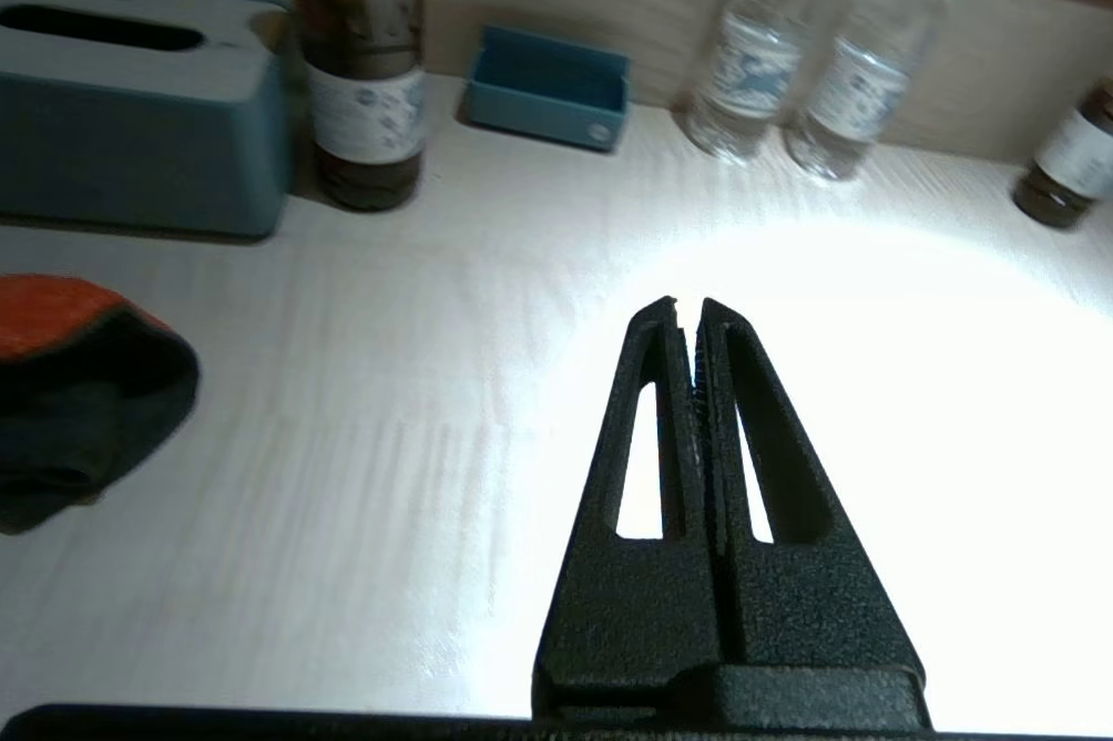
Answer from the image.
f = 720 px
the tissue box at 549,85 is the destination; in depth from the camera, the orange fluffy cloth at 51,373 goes farther
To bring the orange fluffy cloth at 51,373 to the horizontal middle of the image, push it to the right.
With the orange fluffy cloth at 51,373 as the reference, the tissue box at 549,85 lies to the right in the picture.
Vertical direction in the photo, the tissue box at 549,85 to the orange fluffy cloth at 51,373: down.
